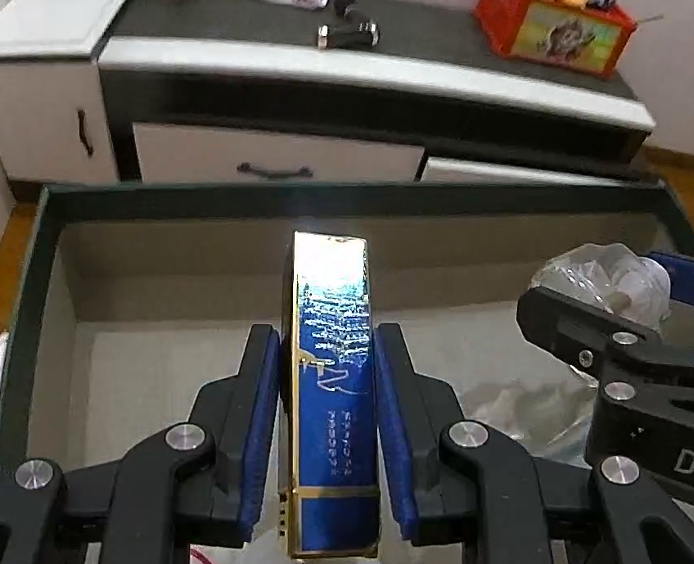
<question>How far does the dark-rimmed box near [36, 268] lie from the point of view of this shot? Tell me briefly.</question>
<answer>Depth: 0.142 m.</answer>
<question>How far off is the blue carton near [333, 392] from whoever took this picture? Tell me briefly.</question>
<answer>The blue carton near [333, 392] sits about 0.101 m away.</answer>
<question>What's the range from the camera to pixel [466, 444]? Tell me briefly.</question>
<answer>It's 0.075 m away.</answer>
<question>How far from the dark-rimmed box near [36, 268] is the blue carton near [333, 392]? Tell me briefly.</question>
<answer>I'd say 0.109 m.</answer>
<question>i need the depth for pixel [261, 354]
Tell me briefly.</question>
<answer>It's about 0.102 m away.</answer>
